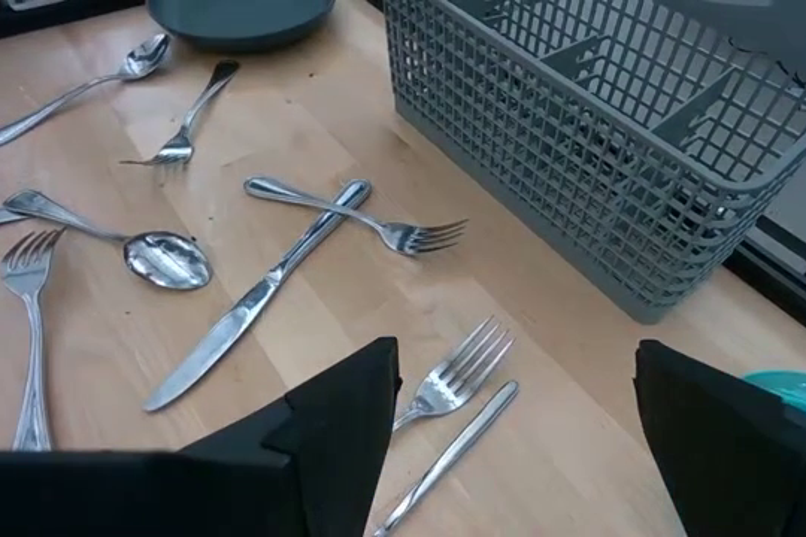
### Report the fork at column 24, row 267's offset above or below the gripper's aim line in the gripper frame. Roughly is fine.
down: 2 inches

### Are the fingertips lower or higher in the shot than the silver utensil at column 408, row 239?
lower

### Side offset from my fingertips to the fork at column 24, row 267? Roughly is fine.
left: 12 inches

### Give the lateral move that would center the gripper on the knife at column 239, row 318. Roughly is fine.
left: 6 inches

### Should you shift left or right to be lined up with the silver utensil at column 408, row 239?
left

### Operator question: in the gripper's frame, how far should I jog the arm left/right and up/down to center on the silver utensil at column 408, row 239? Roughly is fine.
left: 2 inches / down: 2 inches

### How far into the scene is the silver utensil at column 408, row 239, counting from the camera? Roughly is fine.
14 inches

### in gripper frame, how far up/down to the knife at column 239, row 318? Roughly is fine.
down: 3 inches

